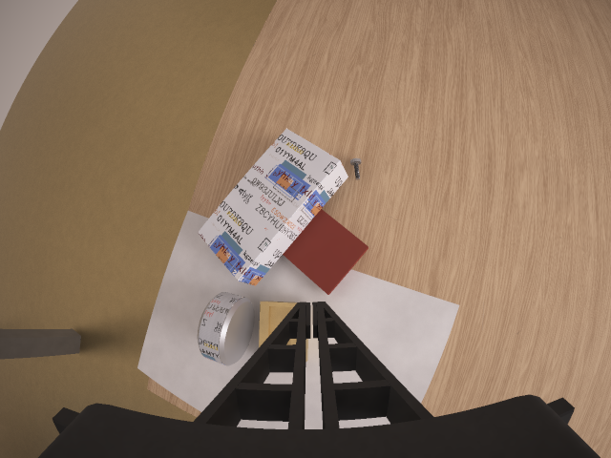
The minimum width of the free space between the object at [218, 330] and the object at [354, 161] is 7.9 inches.
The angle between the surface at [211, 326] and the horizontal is 9 deg.
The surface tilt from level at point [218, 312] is 33 deg.
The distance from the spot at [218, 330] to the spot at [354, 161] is 10.3 inches.
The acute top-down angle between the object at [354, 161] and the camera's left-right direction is 87 deg.
